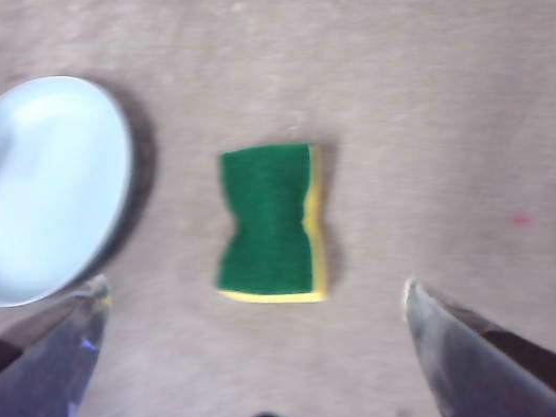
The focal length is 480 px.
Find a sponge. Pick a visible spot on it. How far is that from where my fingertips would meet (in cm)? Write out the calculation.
Where the fingertips would meet: pixel (263, 315), depth ≈ 12.3 cm
Sponge: pixel (273, 259), depth ≈ 30.0 cm
Forward = object depth - fingertip depth = 30.0 - 12.3 = 17.7 cm
Right of the fingertips ≈ 0.8 cm
Down from the fingertips ≈ 0.8 cm
Distance = sqrt(forward^2 + right^2 + down^2) = sqrt(17.7^2 + 0.8^2 + 0.8^2) = 17.7 cm
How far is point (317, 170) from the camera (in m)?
0.321
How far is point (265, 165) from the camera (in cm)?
31.4
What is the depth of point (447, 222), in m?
0.299
